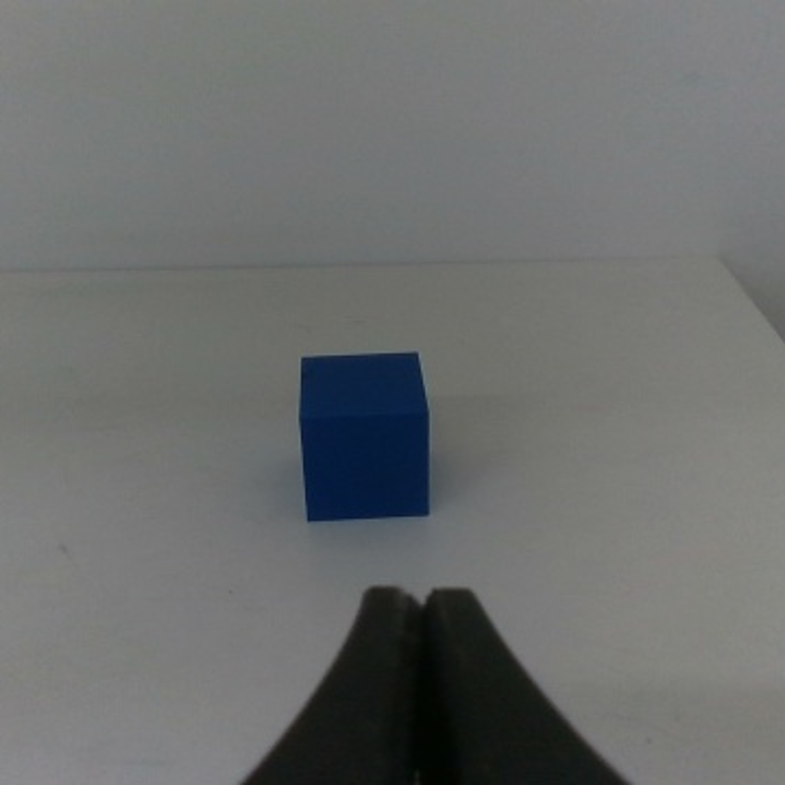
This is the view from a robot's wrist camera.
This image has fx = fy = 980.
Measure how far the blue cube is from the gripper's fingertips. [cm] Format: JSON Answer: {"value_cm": 26.5}
